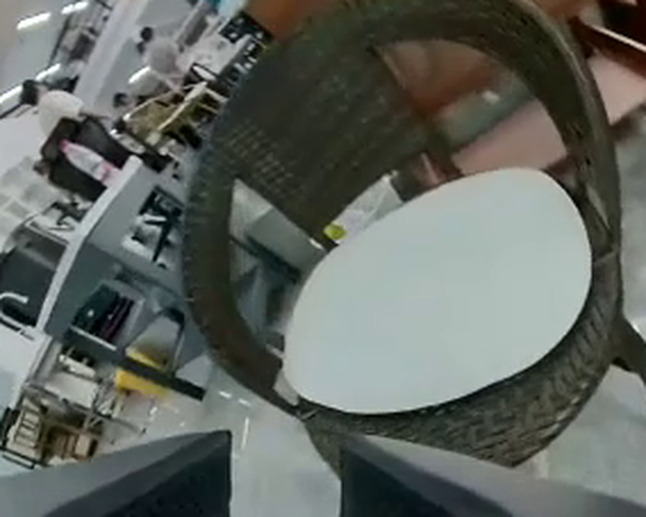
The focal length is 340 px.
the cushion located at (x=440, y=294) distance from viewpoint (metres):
0.373
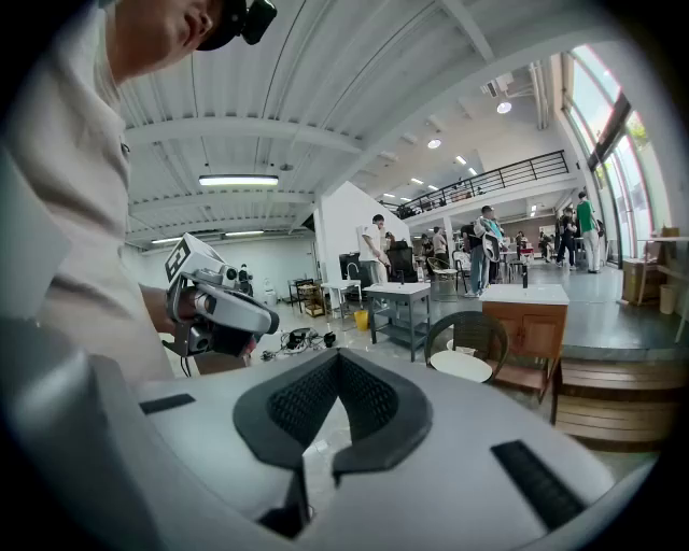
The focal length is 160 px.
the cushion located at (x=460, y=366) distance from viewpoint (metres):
0.829
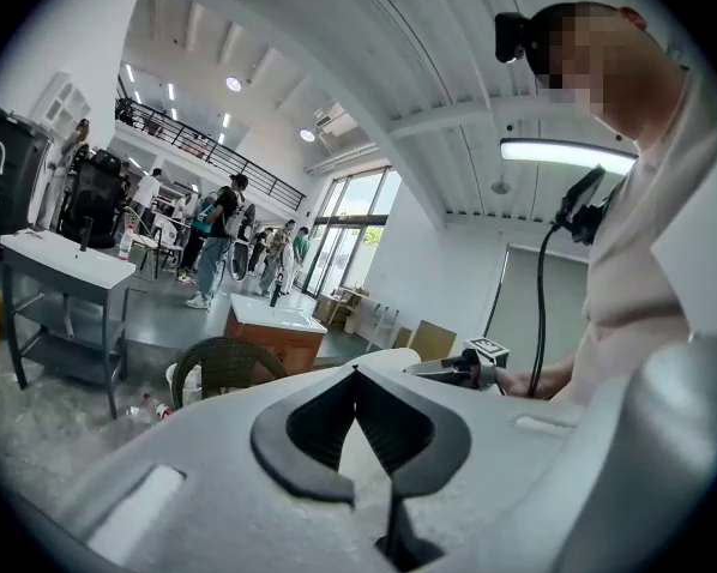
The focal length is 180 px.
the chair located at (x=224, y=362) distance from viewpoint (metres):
0.750
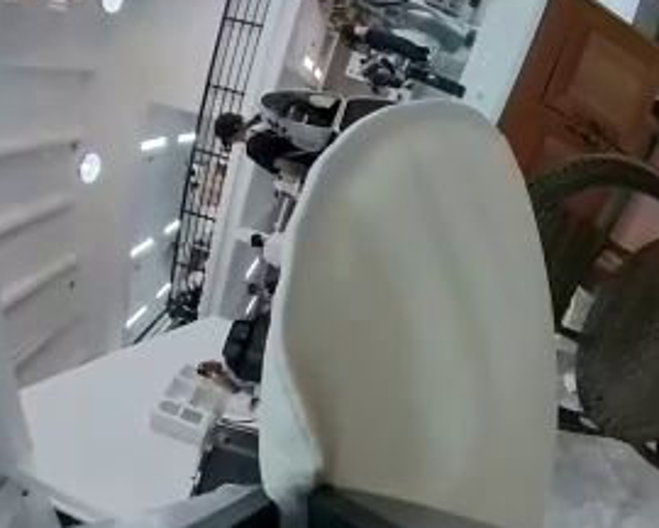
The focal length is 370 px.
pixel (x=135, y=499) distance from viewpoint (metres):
2.479
